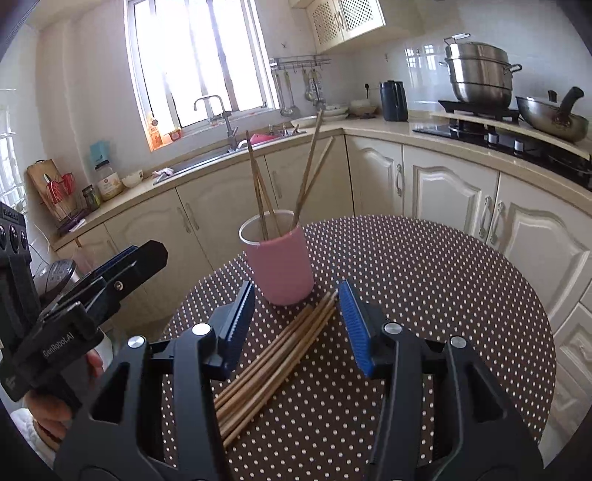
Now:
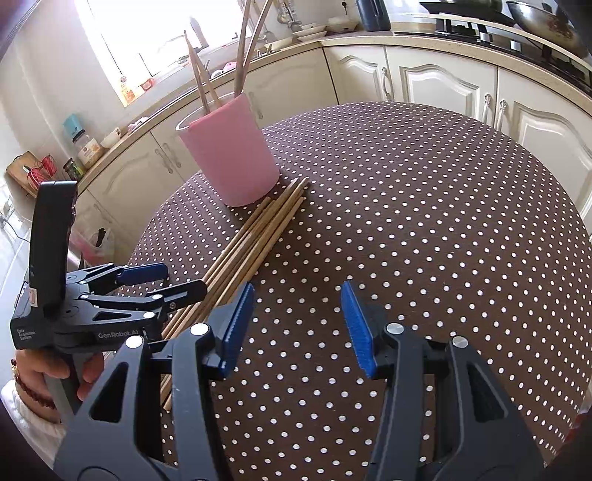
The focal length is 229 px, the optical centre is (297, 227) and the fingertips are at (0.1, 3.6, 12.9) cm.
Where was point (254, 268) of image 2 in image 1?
[297, 360]
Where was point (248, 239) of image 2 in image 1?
[293, 339]
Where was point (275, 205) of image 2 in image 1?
[314, 312]
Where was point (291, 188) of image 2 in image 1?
[326, 300]
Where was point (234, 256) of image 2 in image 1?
[282, 350]
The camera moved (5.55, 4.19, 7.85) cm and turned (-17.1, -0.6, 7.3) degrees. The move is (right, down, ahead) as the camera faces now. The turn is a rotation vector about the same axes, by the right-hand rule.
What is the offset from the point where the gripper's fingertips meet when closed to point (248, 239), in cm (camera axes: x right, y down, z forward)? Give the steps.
Match in image 1: (293, 339)
Lens distortion: small
Corrected for the turn = (293, 339) rotated by (17.1, 0.6, -7.3) degrees = (305, 263)
Parallax in x = 305 − 248 = 57 px
Pixels from centre = 305 − 297 = 8 px
Depth = (focal length × move right − pixels from centre × move ahead) / parallax = (229 × 5.55 − 8 × 7.85) / 57 = (1270.95 − 62.8) / 57 = 1208.15 / 57 = 21.2 cm
Right of the camera = (x − centre x) × depth / focal length = (248 − 297) × 21.2 / 229 = -4.5 cm
Down from the camera = (y − centre y) × depth / focal length = (239 − 227) × 21.2 / 229 = 1.1 cm
Offset = (right, down, depth) − fingertips = (-4.5, 1.1, 21.2) − (0.1, 3.6, 12.9) = (-4.6, -2.5, 8.3) cm
Between the fingers? no
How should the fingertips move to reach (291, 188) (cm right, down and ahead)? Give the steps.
Match in image 1: (326, 300)
Lens distortion: small
Corrected for the turn = (326, 300) rotated by (17.1, 0.6, -7.3) degrees = (331, 225)
Parallax in x = 331 − 291 = 40 px
Pixels from centre = 331 − 297 = 34 px
Depth = (focal length × move right − pixels from centre × move ahead) / parallax = (229 × 5.55 − 34 × 7.85) / 40 = (1270.95 − 266.9) / 40 = 1004.05 / 40 = 25.1 cm
Right of the camera = (x − centre x) × depth / focal length = (291 − 297) × 25.1 / 229 = -0.7 cm
Down from the camera = (y − centre y) × depth / focal length = (188 − 227) × 25.1 / 229 = -4.3 cm
Offset = (right, down, depth) − fingertips = (-0.7, -4.3, 25.1) − (0.1, 3.6, 12.9) = (-0.8, -7.9, 12.2) cm
Between the fingers? no
